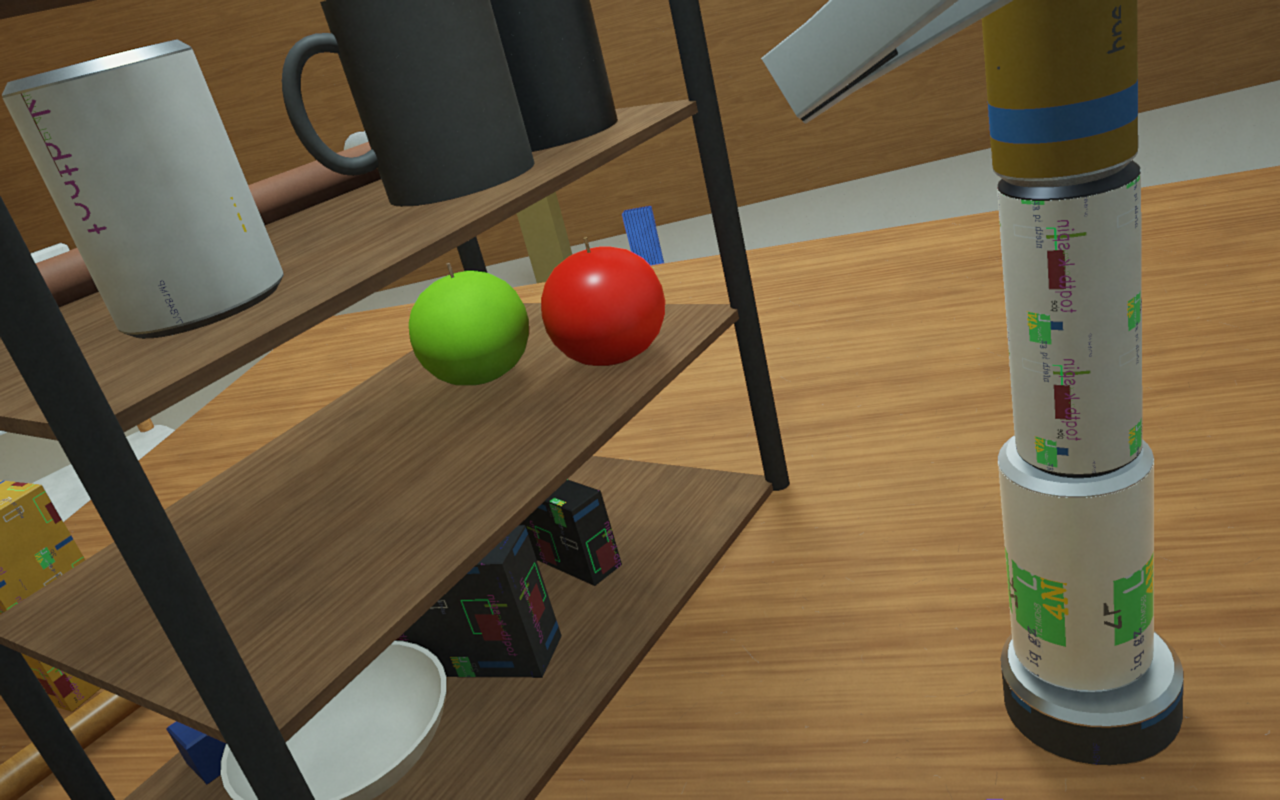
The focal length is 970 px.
which is deeper the can at pixel (148, 188) or point (619, 583)
Point (619, 583).

Does the mug at pixel (419, 96) sit beyond the 12 inches mark from the camera? Yes or no?
Yes.

Tell me how far into the scene point (772, 413) sits, measured from the camera.
29.1 inches.

Can you tell me whether point (50, 512) or point (50, 58) is closer to the camera?
Point (50, 512).

What's the depth of point (374, 762) in this frame?
22.9 inches.

How far is point (583, 431) from me, looking through this camera?
22.9 inches.

How far do you reckon point (50, 512) is from point (50, 58)?
151.5 inches.

Estimate how far point (374, 762) lies from the can at pixel (148, 188) in the physical scene.
14.2 inches.

